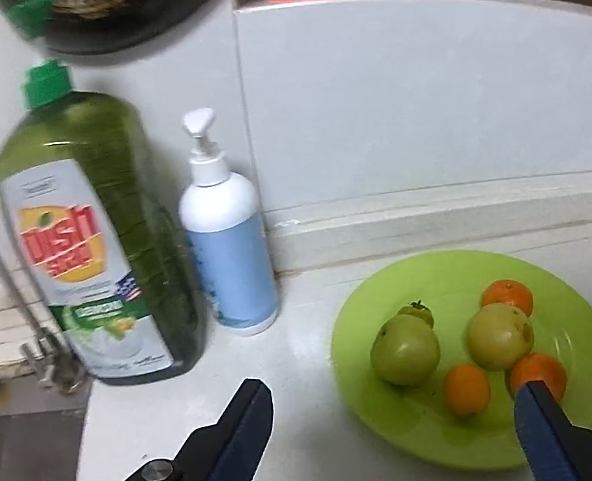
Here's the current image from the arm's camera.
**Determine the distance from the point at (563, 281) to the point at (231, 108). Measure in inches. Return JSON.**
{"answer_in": 12.8}

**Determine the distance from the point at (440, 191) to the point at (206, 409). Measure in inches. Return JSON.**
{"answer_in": 11.7}

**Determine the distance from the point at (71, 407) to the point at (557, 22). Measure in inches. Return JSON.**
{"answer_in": 22.7}

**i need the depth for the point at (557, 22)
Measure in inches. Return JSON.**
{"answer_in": 12.3}

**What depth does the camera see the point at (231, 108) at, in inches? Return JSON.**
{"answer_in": 13.7}

